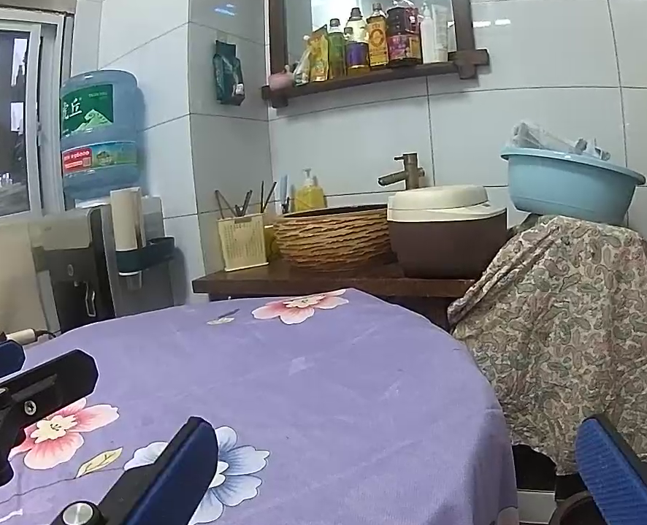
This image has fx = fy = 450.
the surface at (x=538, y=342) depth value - 0.824 m.
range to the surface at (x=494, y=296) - 0.856 m.
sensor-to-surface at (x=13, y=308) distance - 1.174 m.
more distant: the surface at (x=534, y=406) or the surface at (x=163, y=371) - The surface at (x=534, y=406).
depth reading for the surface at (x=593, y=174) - 0.785 m.
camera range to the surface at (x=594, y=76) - 1.049 m.
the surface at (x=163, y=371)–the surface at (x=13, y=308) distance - 0.995 m.
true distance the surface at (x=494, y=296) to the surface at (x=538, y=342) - 0.133 m.
